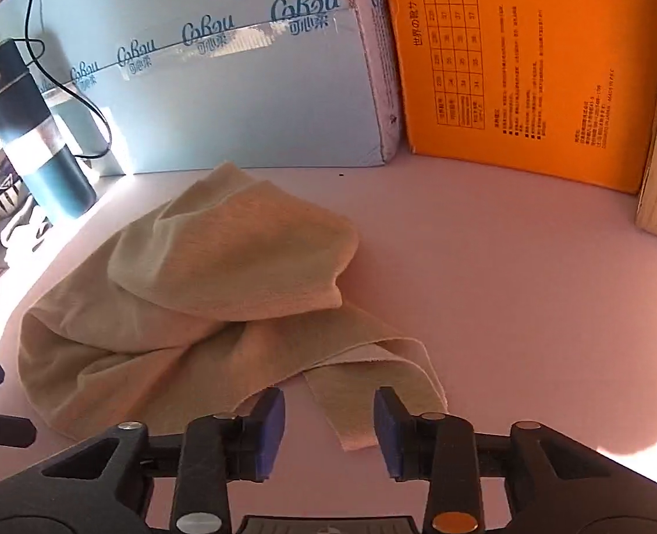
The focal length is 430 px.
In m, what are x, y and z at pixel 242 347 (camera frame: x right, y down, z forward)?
(-0.048, 0.045, 0.240)

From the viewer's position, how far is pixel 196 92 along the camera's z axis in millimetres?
362

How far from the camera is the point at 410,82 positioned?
32.6cm

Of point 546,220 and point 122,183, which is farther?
point 122,183

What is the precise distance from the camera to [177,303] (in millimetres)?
225

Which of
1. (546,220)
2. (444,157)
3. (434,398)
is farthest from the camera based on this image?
(444,157)

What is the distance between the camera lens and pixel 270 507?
17.2 cm

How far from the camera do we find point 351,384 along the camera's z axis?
0.703 feet

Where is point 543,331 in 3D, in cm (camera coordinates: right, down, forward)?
(11.7, 3.4, 21.5)

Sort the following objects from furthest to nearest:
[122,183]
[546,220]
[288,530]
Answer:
[122,183]
[546,220]
[288,530]

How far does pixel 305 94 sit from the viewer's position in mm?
334

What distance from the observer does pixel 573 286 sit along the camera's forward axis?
0.232 m

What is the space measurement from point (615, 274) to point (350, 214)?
0.192 metres

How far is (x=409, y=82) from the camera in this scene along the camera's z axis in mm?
327

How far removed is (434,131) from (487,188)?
69 mm

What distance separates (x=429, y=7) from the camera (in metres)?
0.274

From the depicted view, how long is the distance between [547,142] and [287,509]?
1.000ft

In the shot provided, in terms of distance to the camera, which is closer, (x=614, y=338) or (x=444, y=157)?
(x=614, y=338)

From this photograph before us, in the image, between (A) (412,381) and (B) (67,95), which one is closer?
(A) (412,381)

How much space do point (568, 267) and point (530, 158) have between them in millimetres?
113

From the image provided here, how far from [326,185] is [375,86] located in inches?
3.62

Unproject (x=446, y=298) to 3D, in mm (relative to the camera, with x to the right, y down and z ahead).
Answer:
(68, 18, 246)
